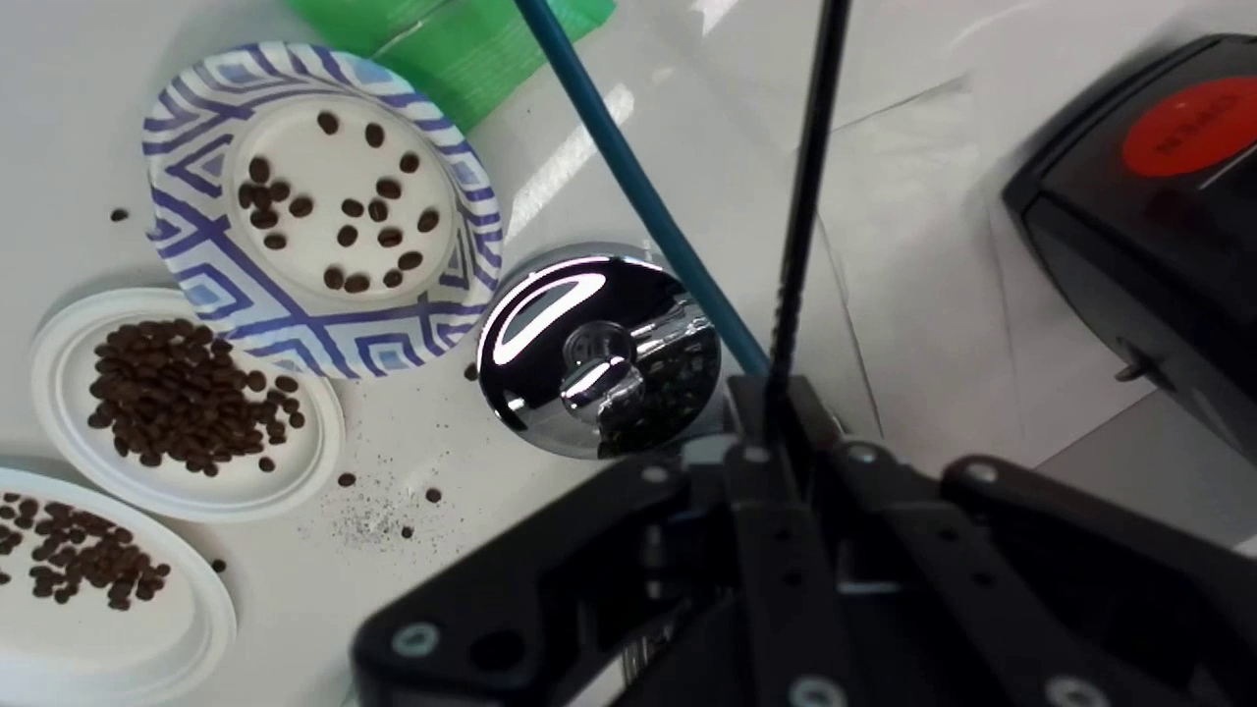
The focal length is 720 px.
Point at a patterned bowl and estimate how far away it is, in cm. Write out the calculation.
Location: (295, 106)
Edges: (156, 210), (498, 210)
Size in the image = 498 − 156 = 342 px
Physical size ≈ 13.9 cm
Depth = focal length × physical size ÷ size in the image = 720 × 13.9 ÷ 342 = 29.3 cm
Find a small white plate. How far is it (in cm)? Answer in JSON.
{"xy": [246, 494], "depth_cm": 41.6}
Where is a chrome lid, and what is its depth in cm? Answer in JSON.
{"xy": [600, 345], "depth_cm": 37.1}
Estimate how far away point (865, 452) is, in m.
0.129
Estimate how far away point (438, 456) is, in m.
0.419
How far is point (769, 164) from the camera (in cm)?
34.0
